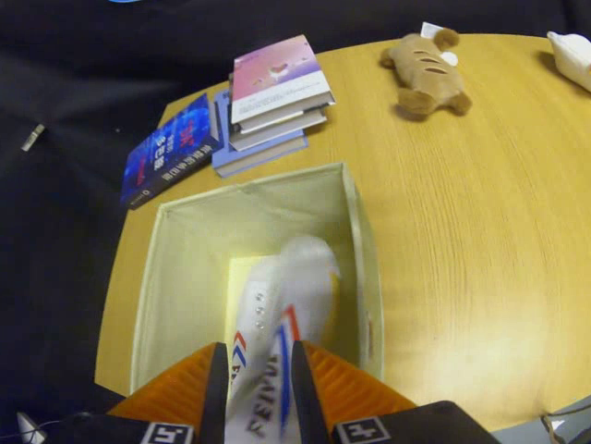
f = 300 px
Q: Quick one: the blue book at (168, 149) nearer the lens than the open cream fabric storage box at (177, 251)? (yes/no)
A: no
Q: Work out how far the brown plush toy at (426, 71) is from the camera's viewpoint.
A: 39.0 cm
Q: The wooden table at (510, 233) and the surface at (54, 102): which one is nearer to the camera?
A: the wooden table at (510, 233)
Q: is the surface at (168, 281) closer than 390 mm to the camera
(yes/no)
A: yes
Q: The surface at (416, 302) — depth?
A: 31.6 cm
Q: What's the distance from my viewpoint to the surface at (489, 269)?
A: 29.7 cm
